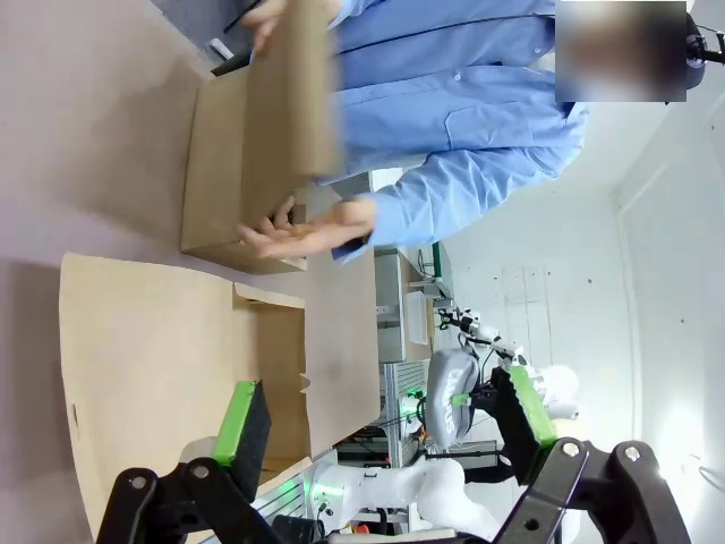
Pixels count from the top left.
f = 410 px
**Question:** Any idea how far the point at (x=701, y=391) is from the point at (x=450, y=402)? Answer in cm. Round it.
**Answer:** 273 cm

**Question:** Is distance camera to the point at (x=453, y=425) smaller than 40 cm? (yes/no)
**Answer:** no

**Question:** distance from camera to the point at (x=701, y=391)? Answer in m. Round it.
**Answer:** 2.16 m

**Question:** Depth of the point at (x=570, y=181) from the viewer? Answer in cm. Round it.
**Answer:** 358 cm

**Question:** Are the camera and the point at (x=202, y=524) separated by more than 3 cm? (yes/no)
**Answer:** yes

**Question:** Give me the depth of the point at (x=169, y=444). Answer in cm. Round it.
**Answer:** 29 cm

